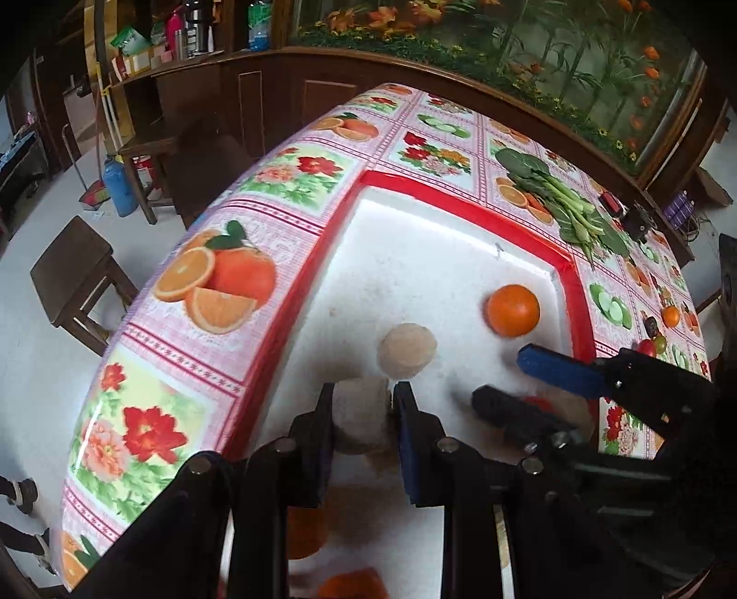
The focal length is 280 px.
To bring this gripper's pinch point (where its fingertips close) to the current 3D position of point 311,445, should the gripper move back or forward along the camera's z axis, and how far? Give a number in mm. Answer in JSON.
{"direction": "back", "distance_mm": 50}

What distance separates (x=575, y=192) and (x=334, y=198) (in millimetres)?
425

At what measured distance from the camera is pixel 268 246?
0.584ft

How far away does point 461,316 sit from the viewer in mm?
181

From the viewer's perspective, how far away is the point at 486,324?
0.598 ft

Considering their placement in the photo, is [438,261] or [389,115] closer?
[438,261]

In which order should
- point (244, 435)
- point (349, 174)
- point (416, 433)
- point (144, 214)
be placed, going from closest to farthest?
point (416, 433) < point (244, 435) < point (349, 174) < point (144, 214)

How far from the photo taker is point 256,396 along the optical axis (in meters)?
0.117

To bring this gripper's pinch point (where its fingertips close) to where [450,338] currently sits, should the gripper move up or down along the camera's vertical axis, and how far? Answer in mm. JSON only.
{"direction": "up", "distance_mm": 22}

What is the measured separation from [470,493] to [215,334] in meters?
0.144

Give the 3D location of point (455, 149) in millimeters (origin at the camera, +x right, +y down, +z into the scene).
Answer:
(120, -223, 314)

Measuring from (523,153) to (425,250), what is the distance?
0.313 m

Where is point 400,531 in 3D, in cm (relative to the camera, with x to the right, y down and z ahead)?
(1.8, 10.9, 11.3)

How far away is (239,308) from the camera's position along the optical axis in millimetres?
154

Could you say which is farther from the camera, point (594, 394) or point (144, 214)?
point (144, 214)

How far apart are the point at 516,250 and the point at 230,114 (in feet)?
4.284

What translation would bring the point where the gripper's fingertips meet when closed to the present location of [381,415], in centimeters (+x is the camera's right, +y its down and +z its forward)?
(0.6, 0.2, -2.7)

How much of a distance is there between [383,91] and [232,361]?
1.618 feet

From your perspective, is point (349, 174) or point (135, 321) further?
point (349, 174)

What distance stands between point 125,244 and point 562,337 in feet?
5.307

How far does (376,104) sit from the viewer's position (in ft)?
1.104

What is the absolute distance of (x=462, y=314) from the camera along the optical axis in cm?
18.2

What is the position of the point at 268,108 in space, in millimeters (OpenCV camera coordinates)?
(-440, -958, 981)

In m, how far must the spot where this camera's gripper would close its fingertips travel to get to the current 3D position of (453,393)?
0.058

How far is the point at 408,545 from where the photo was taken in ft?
0.359

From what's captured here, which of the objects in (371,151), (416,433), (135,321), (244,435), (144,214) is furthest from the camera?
(144,214)

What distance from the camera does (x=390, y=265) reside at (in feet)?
0.629
